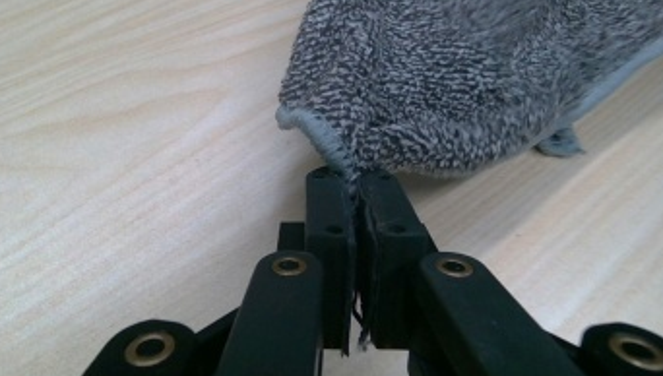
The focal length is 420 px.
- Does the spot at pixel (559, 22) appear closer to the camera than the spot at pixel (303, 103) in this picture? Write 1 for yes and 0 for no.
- 0
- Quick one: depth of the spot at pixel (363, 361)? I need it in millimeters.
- ~119 millimetres
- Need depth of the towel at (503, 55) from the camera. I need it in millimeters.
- ~146 millimetres
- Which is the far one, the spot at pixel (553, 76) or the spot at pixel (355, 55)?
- The spot at pixel (553, 76)
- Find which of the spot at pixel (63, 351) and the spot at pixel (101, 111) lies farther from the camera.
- The spot at pixel (101, 111)
